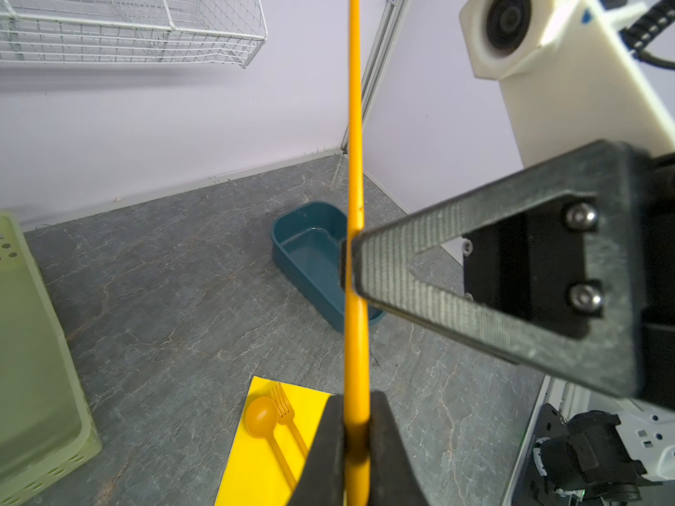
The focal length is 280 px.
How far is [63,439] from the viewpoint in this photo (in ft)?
1.029

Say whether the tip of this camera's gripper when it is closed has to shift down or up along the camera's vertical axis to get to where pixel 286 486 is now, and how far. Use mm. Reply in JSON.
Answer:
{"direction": "down", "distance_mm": 207}

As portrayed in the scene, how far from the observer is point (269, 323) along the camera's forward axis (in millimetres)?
459

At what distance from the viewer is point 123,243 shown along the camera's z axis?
46.8 centimetres

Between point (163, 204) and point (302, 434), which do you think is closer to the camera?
point (302, 434)

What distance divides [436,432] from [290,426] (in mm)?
223

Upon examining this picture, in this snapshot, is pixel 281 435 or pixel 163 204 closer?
pixel 281 435

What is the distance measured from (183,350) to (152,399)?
61mm

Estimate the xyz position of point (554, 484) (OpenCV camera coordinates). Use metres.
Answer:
(0.325, 0.322, 0.413)

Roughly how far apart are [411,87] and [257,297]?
0.597m

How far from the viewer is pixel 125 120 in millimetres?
461

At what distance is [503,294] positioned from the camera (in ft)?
0.342

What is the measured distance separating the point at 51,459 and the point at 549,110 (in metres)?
0.405

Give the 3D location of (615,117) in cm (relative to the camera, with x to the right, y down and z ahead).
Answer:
(9.6, -4.4, 9.3)

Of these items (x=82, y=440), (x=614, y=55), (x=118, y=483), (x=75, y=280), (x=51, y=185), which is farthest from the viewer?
(x=51, y=185)

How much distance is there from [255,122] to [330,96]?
217mm

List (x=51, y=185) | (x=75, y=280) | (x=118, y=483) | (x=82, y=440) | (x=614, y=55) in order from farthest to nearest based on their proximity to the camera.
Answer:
1. (x=51, y=185)
2. (x=75, y=280)
3. (x=118, y=483)
4. (x=82, y=440)
5. (x=614, y=55)

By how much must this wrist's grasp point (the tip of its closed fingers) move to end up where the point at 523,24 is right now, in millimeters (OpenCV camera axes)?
(65, -128, 6)

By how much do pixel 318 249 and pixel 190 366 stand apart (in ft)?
0.935

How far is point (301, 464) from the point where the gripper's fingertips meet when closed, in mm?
331

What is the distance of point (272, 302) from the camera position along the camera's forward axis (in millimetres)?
483

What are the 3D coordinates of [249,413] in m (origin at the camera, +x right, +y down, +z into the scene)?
(-0.107, 0.186, 0.361)

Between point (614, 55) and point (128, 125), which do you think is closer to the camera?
point (614, 55)

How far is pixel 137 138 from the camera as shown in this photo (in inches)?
19.31

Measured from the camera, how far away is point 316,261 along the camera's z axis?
558 mm

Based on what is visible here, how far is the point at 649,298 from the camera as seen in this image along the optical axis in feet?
0.246

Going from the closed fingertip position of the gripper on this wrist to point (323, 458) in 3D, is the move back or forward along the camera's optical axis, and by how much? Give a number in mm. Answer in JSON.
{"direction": "back", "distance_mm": 28}
